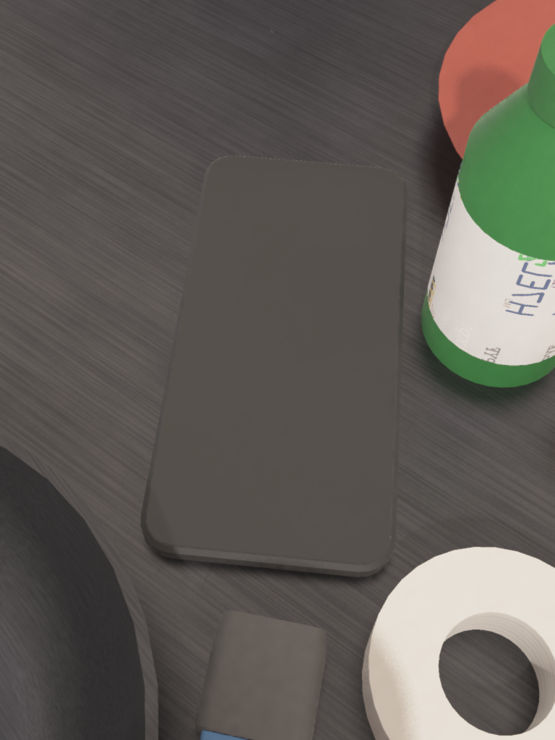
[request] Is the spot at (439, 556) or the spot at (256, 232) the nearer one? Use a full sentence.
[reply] Measured from the camera, the closer of the spot at (439, 556) and the spot at (256, 232) is the spot at (439, 556).
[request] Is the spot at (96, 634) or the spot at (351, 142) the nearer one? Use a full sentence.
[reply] Measured from the camera, the closer of the spot at (96, 634) and the spot at (351, 142) is the spot at (96, 634).
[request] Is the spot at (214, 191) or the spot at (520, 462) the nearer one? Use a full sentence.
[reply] Measured from the camera, the closer of the spot at (214, 191) and the spot at (520, 462) is the spot at (520, 462).
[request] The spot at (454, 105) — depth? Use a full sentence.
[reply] Relative to the camera, the spot at (454, 105) sits at a depth of 34.6 centimetres.
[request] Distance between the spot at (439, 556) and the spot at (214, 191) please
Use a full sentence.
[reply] The straight-line distance between the spot at (439, 556) and the spot at (214, 191) is 16.1 centimetres.
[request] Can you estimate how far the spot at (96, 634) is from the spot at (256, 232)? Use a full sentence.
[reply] The estimated distance from the spot at (96, 634) to the spot at (256, 232) is 15.7 centimetres.
